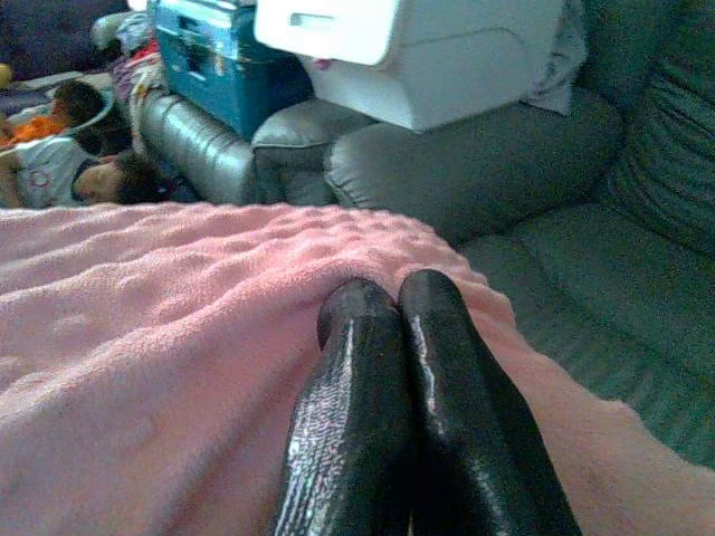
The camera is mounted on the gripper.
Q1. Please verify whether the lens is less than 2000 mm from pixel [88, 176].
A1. yes

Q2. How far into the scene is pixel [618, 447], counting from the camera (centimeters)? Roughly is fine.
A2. 10 cm

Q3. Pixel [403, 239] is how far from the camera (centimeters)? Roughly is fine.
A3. 16 cm

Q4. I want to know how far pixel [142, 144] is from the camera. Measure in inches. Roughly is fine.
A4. 57 in

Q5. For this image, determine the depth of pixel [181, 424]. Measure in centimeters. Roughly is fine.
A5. 8 cm

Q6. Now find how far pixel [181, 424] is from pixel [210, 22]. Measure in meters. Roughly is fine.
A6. 1.01 m

